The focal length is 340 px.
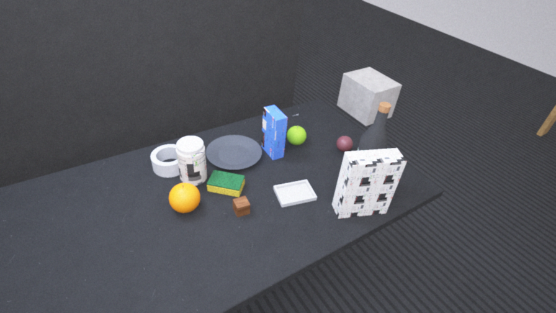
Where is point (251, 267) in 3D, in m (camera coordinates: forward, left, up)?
(0.837, 0.064, -0.271)

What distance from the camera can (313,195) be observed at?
1033mm

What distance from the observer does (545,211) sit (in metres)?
2.34

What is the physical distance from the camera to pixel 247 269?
0.83 meters

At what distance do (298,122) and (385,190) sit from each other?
515 mm

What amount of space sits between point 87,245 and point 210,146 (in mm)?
475

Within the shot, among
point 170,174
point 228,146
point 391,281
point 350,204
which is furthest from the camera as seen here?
point 391,281

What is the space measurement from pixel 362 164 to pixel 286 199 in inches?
10.52

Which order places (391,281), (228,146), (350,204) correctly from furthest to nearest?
(391,281) → (228,146) → (350,204)

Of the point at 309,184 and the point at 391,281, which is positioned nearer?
the point at 309,184

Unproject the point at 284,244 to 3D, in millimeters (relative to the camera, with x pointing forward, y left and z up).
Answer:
(894, -17, -231)

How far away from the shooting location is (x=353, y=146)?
125.0 cm

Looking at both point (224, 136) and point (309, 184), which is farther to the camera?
point (224, 136)

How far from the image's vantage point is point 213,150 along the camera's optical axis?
1.16 metres

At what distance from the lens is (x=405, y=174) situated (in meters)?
1.15

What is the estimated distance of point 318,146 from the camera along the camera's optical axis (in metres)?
1.24

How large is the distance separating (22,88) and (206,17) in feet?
2.06

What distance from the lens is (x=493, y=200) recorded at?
7.830ft

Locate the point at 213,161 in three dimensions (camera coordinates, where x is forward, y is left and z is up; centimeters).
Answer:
(110.5, 20.9, -1.7)

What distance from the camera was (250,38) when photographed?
1.38 meters

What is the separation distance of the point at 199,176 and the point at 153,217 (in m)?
0.17

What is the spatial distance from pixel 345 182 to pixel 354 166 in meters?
0.07
